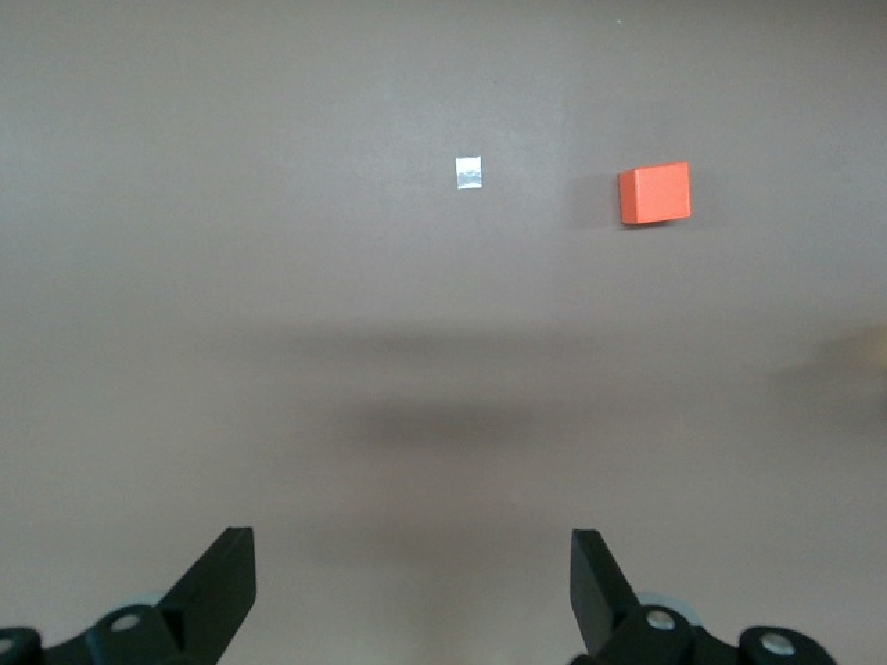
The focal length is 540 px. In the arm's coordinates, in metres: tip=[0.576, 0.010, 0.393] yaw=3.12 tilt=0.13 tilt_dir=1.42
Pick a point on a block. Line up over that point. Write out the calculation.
Block: pixel (654, 193)
Spot straight below the gripper: (444, 314)
Offset right in the image ≈ 0.194 m
Offset up in the image ≈ 0.116 m
Image right, in the arm's axes = (cos(yaw), sin(yaw)) = (cos(3.12), sin(3.12)) = (-1.000, 0.022)
Image up, in the arm's axes = (-sin(yaw), cos(yaw)) = (-0.022, -1.000)
Move = offset right × image right + offset up × image up = 0.194 × (-1.000, 0.022) + 0.116 × (-0.022, -1.000) = (-0.197, -0.112) m
New position = tip + move = (0.576, 0.010) + (-0.197, -0.112) = (0.379, -0.102) m
Distance to move = √((-0.197)² + (-0.112)²) = 0.227 m
Lined up before moving (within 0.02 m)? 0.227 ≥ 0.02, so no
